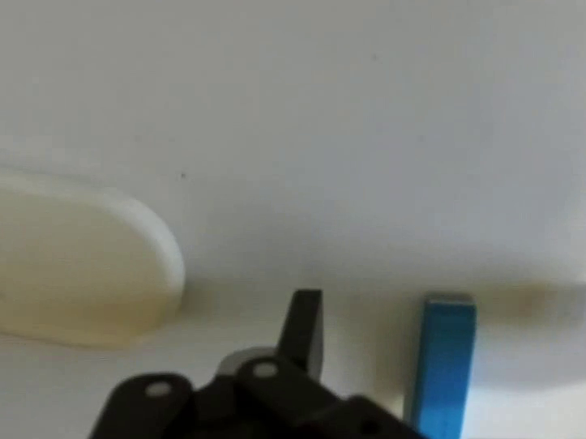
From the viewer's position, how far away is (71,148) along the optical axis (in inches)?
6.24

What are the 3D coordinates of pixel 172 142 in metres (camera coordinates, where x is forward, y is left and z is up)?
(0.154, 0.030, 0.019)

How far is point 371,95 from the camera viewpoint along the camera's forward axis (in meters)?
0.144

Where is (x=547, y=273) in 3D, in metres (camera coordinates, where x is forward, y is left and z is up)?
(0.156, -0.070, -0.015)

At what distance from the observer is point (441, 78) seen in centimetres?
14.1

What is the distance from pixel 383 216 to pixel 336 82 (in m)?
0.036

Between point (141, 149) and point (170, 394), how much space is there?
7.0cm

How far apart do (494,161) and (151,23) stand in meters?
0.088

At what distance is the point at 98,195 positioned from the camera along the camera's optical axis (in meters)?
0.156

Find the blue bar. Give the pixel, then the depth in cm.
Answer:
(443, 366), 16.0 cm

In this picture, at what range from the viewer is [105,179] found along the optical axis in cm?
16.0

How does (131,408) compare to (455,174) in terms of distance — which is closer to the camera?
(131,408)

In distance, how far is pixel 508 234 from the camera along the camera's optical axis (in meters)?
0.153

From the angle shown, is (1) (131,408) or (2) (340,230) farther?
(2) (340,230)

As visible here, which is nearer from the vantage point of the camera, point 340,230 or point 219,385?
point 219,385

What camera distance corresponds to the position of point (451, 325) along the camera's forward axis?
15.6cm

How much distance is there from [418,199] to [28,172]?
0.098 m

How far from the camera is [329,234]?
0.521ft
